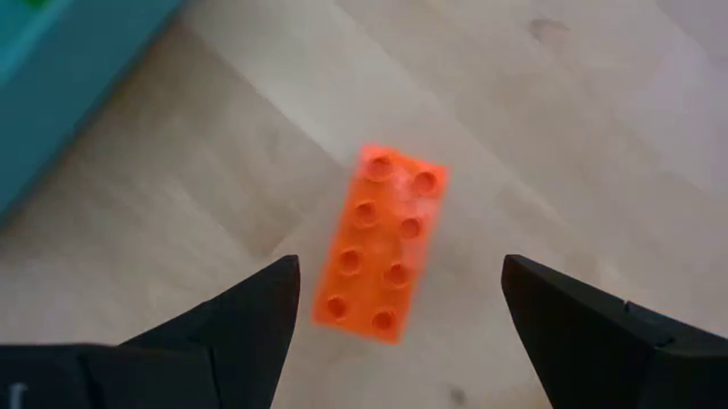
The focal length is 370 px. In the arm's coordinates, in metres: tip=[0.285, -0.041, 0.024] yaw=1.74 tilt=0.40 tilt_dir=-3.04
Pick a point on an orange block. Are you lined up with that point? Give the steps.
Orange block: pixel (381, 241)
Going straight down, the gripper lands at: (396, 262)
Error right in the picture ~ -0.005 m
Error up in the picture ~ 0.007 m
Picture right, in the arm's axes = (cos(yaw), sin(yaw)) = (cos(1.74), sin(1.74)) = (-0.168, 0.986)
Picture up, in the arm's axes = (-sin(yaw), cos(yaw)) = (-0.986, -0.168)
Move = error right * picture right + error up * picture up = -0.005 * (-0.168, 0.986) + 0.007 * (-0.986, -0.168) = (-0.006, -0.006) m
New position = tip + move = (0.285, -0.041) + (-0.006, -0.006) = (0.279, -0.047) m
Distance to move = sqrt((-0.006)**2 + (-0.006)**2) = 0.008 m
Lined up (within 0.02 m)? 0.008 < 0.02, so yes
